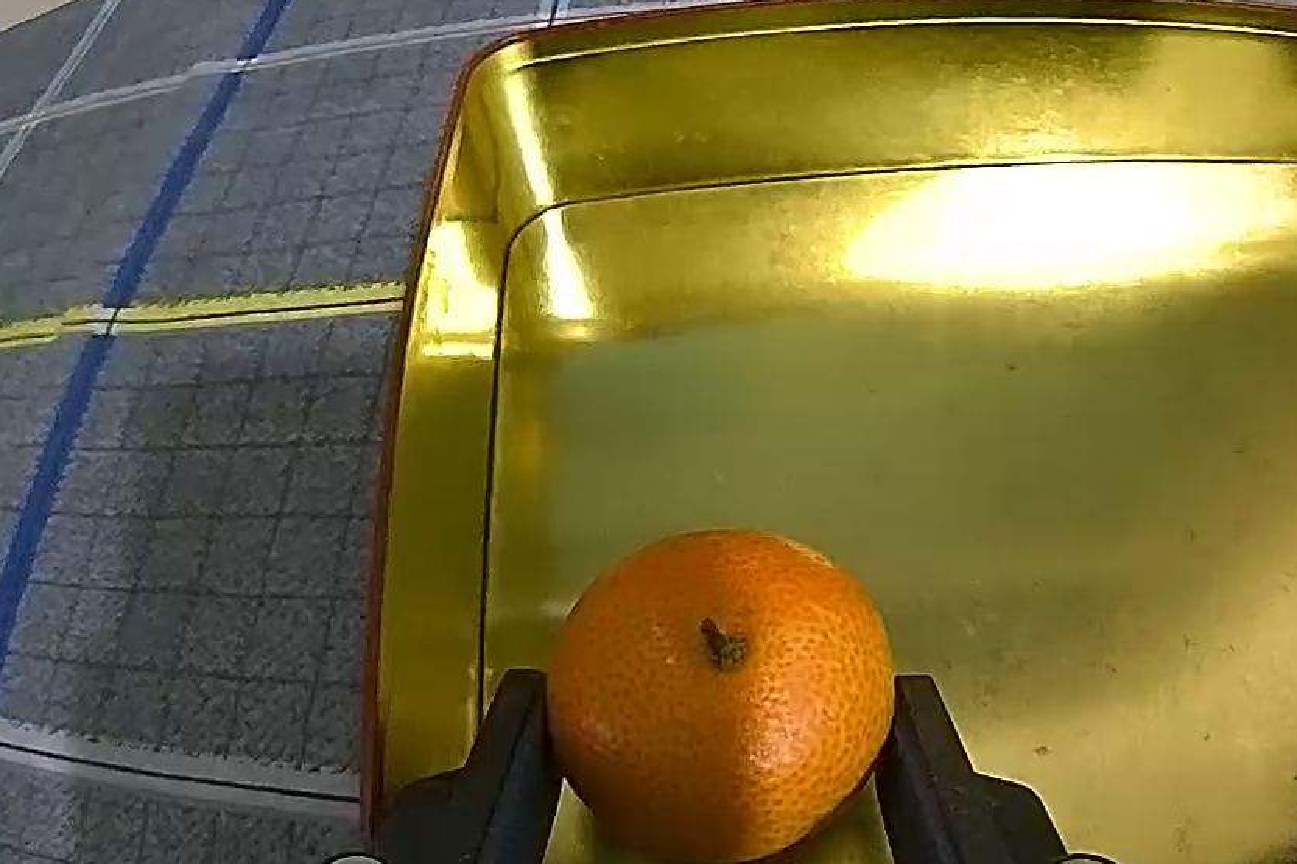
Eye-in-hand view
### 20 mm of clearance, enough for the orange at <721, 671>?
1) Yes
2) No
2) No

### Which of the gold tin tray at <1162, 341> and the orange at <721, 671> is at the front, depth-wise?
1) the gold tin tray
2) the orange
2) the orange

### What's the distance between the orange at <721, 671> and the gold tin tray at <1162, 341>?
1) 280 mm
2) 1230 mm
3) 133 mm
4) 587 mm
3) 133 mm

